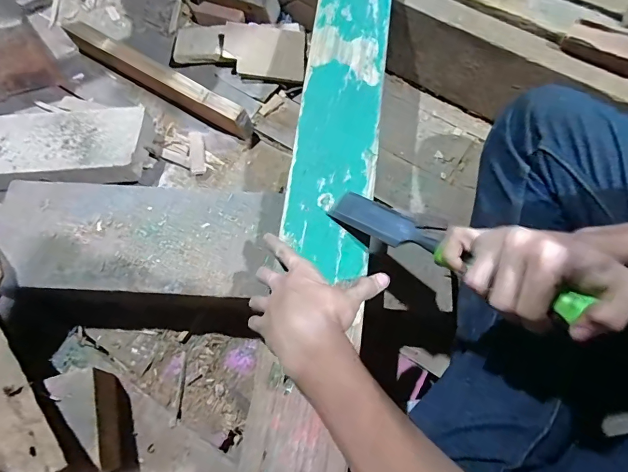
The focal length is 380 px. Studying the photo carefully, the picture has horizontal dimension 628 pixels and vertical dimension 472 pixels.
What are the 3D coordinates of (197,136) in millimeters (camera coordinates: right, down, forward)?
(-193, -165, 635)

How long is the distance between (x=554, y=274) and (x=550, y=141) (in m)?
0.243

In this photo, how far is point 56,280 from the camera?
1.495 feet

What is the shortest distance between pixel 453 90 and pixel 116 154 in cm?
55.2

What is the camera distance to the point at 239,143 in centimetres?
63.9

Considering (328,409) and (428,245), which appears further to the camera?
(428,245)

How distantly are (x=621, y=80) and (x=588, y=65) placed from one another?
0.048 m

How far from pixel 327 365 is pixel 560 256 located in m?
0.175

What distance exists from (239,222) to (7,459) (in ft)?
1.017

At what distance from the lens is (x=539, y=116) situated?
17.74 inches

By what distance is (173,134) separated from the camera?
0.644 meters

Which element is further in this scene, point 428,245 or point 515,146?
point 515,146

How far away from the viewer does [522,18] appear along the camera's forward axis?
0.592 metres

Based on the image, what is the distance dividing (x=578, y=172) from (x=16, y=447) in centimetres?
61.4

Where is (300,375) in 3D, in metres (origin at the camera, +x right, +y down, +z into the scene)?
(-0.009, 0.097, 0.266)

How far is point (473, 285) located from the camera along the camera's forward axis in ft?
0.972

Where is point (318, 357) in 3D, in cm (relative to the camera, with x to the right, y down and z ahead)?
(0.3, 8.3, 26.3)

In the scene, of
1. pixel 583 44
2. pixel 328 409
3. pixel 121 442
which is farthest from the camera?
pixel 583 44

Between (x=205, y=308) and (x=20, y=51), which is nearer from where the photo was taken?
(x=205, y=308)

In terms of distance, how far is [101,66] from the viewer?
27.99 inches

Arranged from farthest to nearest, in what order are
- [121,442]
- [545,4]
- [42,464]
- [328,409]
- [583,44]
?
[545,4] → [583,44] → [121,442] → [42,464] → [328,409]

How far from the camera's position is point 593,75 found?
1.767 ft

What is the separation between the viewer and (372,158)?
0.445 meters
